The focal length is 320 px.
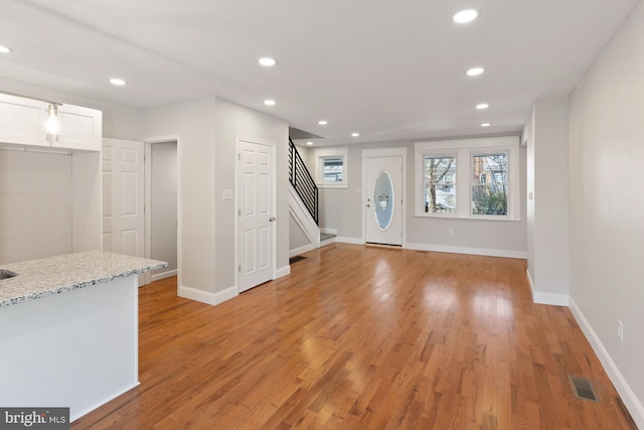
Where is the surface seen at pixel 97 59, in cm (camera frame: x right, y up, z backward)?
(-199, 137, -285)

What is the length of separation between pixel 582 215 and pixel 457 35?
224 centimetres

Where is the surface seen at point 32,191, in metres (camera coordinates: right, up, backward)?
(-3.19, 0.26, -3.55)

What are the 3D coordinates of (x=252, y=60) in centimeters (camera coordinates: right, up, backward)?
(-62, 136, -285)

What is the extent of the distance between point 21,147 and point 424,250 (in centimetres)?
692

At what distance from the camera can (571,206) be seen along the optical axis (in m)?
3.69

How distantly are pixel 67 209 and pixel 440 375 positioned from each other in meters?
4.36

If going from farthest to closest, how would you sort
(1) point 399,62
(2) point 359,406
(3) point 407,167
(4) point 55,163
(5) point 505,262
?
(3) point 407,167 → (5) point 505,262 → (4) point 55,163 → (1) point 399,62 → (2) point 359,406

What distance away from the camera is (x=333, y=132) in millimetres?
6484

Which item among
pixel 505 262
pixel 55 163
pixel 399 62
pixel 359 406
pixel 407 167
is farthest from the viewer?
pixel 407 167

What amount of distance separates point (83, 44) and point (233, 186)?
2.10 meters

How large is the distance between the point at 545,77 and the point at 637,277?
2174 mm

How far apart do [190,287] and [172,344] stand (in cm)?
132

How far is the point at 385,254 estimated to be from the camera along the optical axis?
7.00m

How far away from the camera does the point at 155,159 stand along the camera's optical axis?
4789mm

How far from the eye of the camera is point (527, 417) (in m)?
1.98

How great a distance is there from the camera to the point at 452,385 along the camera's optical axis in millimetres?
2322

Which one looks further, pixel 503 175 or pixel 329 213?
pixel 329 213

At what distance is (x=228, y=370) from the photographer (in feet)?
8.29

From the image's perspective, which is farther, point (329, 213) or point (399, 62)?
point (329, 213)

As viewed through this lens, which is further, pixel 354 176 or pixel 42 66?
pixel 354 176

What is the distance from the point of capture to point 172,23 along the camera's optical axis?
2.22 meters

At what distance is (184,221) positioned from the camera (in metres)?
4.21
